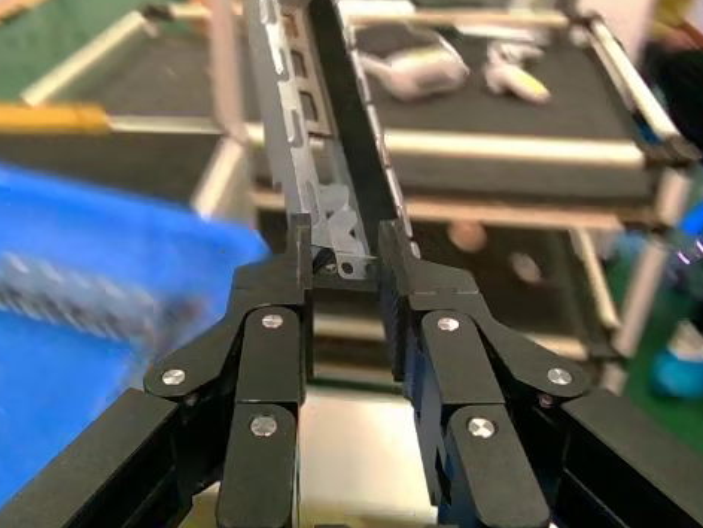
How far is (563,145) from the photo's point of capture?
99.1 cm

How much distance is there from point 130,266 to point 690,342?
149.2 centimetres

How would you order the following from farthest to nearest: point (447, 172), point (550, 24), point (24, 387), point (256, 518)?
point (550, 24)
point (447, 172)
point (24, 387)
point (256, 518)

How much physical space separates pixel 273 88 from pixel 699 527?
0.157m

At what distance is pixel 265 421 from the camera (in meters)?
0.095

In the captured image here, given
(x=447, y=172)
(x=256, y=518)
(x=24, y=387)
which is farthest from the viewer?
(x=447, y=172)

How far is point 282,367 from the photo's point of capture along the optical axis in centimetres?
10.8

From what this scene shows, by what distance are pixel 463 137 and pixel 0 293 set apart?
0.771 meters

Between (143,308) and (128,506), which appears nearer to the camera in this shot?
(128,506)

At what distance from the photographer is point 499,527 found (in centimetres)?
8.0

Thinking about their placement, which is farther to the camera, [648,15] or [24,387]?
[648,15]

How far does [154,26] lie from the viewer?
1.440 m

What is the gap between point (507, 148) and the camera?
981mm

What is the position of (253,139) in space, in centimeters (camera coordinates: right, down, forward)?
(-9.5, -12.0, 61.7)

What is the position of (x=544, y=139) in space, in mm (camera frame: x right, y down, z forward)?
(295, -192, 1010)

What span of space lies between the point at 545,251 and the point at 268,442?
4.547 feet

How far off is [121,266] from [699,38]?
1.843 m

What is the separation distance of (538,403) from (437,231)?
1.335 meters

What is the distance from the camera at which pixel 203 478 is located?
0.368 ft

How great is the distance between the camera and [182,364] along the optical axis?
109 mm

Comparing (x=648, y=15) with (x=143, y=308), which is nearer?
(x=143, y=308)

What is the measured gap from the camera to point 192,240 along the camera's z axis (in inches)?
14.60

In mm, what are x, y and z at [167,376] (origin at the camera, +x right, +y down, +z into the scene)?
(-30, 18, 105)
